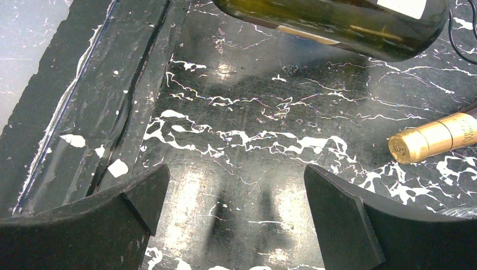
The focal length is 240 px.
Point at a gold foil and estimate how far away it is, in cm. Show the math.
Pixel: (446, 134)
Opposite edges: (429, 123), (438, 153)
Span in the image = sqrt((438 - 429)**2 + (153 - 123)**2) = 31 px
Actual span ~ 2.7 cm
Distance from the camera = focal length * actual span / span in the image = 240 * 2.7 / 31 = 20.9 cm
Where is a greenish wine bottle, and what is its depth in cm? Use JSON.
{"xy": [385, 29], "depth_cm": 19.8}
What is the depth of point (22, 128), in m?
0.270
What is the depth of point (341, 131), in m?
0.262
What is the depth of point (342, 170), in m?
0.250
